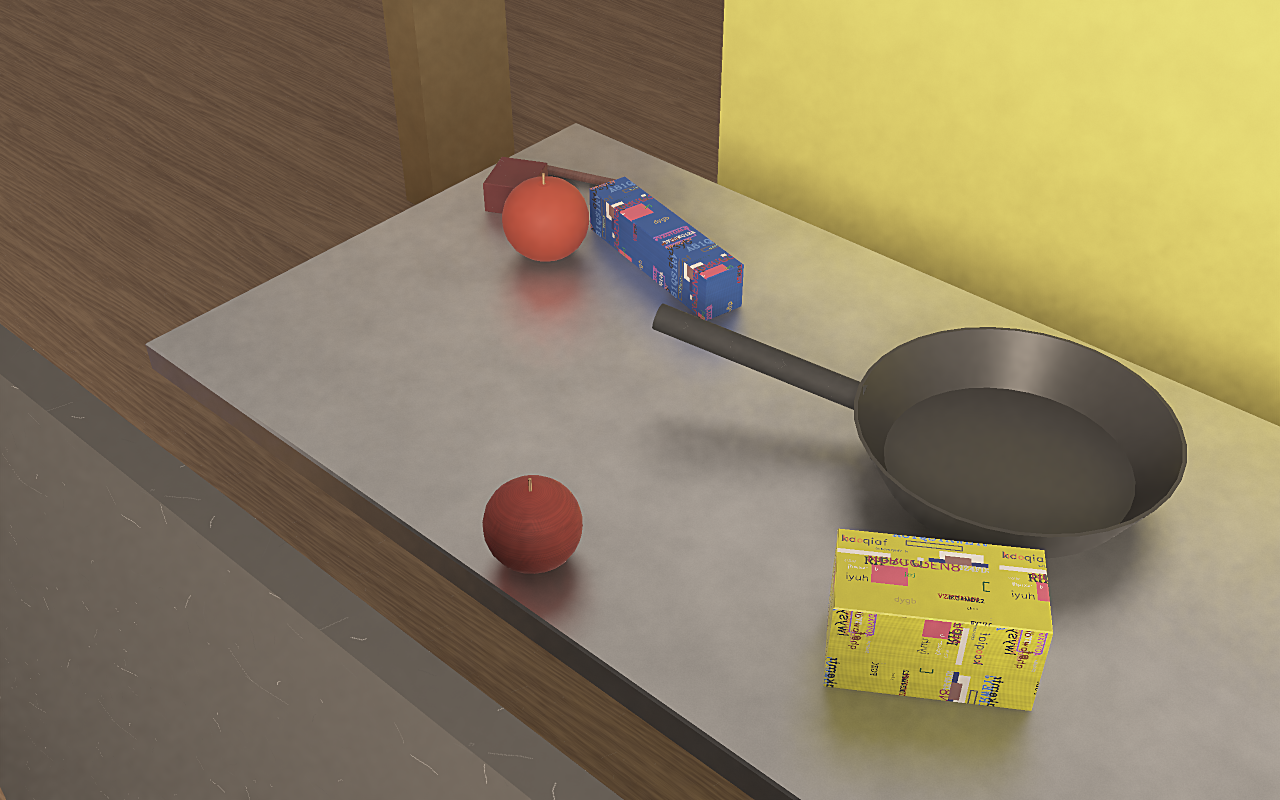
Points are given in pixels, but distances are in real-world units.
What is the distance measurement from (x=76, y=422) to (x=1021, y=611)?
0.542 m

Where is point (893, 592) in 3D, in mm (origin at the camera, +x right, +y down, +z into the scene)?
(155, 118, 841)

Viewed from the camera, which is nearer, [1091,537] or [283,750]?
[283,750]

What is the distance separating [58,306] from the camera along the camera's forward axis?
7.723ft

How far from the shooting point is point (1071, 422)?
1076 millimetres

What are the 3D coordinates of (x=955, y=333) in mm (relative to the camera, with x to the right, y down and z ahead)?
(253, -53, 1101)

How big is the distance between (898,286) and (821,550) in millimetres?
347

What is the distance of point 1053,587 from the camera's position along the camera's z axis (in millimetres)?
945

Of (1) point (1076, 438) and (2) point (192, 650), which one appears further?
(1) point (1076, 438)

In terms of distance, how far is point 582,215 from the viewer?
4.040 feet

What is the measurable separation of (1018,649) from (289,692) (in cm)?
45.8

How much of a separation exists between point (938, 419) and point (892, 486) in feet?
0.407

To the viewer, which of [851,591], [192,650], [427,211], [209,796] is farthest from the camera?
[427,211]

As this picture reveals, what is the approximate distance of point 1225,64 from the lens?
1242 millimetres

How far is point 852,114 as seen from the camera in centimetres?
155.5

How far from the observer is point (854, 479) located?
1.031m

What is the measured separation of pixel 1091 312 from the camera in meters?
1.466

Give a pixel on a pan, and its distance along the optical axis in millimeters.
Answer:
(993, 431), 1068 millimeters
